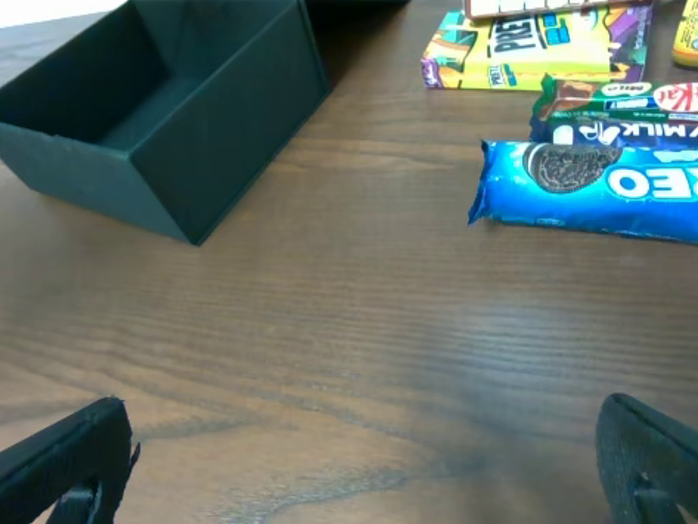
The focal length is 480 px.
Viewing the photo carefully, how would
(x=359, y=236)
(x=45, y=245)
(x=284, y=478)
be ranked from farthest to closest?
1. (x=45, y=245)
2. (x=359, y=236)
3. (x=284, y=478)

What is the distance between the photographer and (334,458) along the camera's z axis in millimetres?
214

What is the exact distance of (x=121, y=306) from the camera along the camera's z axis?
0.30 m

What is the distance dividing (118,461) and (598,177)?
0.23 metres

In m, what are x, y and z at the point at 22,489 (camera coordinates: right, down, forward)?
(-0.046, 0.032, 0.067)

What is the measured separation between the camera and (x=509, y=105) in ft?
1.10

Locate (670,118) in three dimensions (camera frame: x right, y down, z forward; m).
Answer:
(0.181, -0.081, 0.264)

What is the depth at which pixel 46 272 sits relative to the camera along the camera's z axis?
1.123ft

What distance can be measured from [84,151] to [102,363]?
0.12 meters

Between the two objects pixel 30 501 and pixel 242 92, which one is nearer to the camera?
pixel 30 501

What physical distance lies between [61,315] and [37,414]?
0.226 ft

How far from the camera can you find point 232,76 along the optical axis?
30.4 centimetres

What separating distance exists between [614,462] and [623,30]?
32.4 centimetres

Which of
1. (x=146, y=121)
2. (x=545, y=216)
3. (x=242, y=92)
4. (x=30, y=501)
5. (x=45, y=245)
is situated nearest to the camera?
(x=30, y=501)

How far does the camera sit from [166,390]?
25.7 cm

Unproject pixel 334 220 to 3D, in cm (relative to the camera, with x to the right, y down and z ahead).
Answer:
(-0.9, -2.6, 30.6)

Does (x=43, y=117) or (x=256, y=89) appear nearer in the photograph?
(x=256, y=89)

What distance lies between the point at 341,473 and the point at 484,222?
0.514 ft

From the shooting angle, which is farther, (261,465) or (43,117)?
(43,117)

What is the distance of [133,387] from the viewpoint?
0.861 feet

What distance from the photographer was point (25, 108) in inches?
15.12

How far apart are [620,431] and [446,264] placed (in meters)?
0.18

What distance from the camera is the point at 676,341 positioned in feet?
0.69
